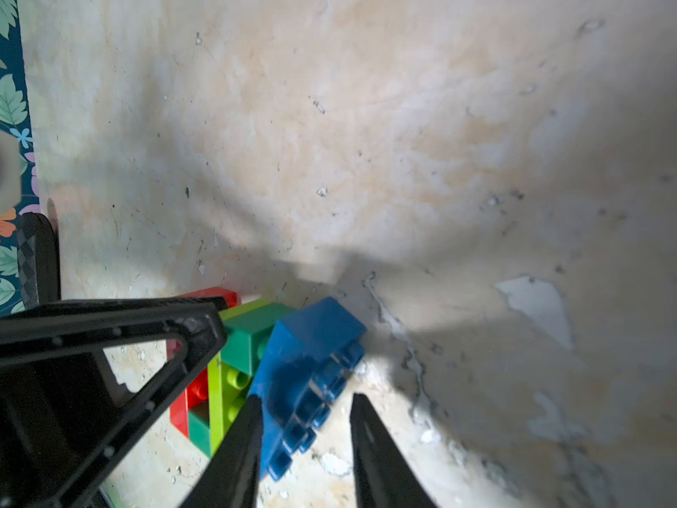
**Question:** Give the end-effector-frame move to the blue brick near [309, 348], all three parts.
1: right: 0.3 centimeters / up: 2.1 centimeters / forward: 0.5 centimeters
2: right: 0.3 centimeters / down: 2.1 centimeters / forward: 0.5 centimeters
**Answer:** 1

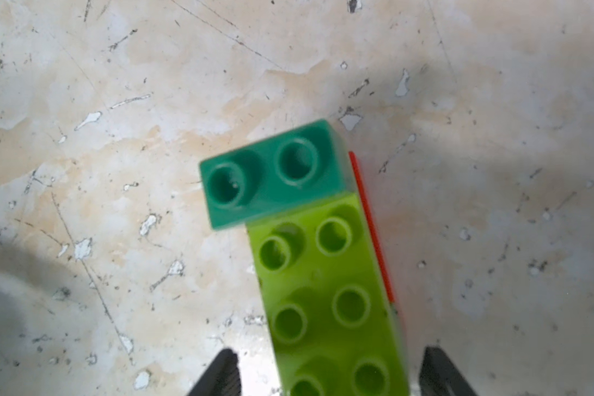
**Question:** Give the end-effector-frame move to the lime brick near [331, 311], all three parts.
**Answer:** right: 0.3 centimeters / up: 1.9 centimeters / forward: 0.1 centimeters

